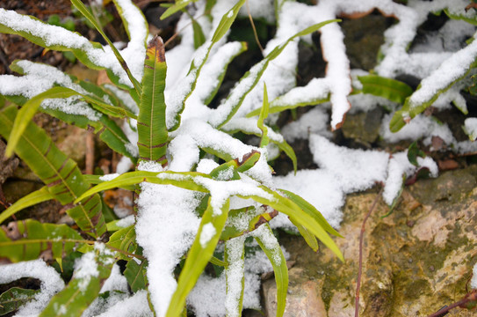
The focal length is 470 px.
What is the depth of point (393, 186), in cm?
73.8
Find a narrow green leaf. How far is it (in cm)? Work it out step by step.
Pixel: (149, 178)
Opposite edges: (75, 201), (209, 176)
Apparent size = √((209 − 75)² + (201 − 176)²) = 136 px
True size ≈ 16.0 cm
Depth = focal length × true size / apparent size = 470 × 16.0 / 136 = 55.3 cm
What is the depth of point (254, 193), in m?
0.557
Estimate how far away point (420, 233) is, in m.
0.705
